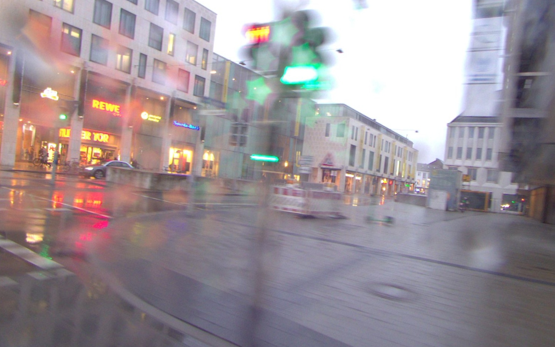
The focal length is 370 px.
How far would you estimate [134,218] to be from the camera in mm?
10177

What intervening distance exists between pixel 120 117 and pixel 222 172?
1729cm

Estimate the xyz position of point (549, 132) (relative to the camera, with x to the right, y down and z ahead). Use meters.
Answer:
(7.93, -1.16, 10.15)

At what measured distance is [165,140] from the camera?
44769 mm

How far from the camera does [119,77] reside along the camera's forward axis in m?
39.7

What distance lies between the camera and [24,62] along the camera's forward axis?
33.1 m

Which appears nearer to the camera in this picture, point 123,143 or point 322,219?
point 322,219

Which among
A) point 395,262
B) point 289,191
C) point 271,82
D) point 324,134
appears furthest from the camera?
point 324,134

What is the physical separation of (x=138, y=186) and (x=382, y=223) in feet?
39.5

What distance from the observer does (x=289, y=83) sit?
393cm

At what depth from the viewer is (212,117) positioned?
1150 centimetres

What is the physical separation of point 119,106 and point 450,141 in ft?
159

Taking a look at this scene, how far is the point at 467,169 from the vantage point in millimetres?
56910

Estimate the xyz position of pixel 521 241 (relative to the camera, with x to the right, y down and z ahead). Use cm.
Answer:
(915, 244, 1301)

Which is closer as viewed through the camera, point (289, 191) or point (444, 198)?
point (289, 191)

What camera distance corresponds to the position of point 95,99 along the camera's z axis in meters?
41.3

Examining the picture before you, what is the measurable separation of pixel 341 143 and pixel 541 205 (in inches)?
1613

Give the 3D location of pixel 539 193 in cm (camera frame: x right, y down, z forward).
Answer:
(2553, 189, 3384)

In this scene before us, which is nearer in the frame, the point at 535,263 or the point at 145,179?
the point at 535,263

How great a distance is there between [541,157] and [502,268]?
8.34 metres

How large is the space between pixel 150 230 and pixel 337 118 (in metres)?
64.9

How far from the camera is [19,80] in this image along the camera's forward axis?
106 ft

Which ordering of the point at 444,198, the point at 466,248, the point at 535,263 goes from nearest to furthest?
the point at 535,263
the point at 466,248
the point at 444,198
